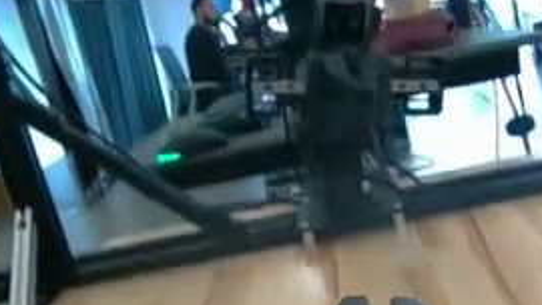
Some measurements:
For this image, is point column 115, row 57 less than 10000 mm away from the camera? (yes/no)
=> Yes
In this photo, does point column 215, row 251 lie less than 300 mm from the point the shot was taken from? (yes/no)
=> No
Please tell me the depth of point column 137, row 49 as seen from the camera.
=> 5275 mm
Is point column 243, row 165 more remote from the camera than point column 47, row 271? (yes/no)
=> Yes
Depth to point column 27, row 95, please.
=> 757 mm
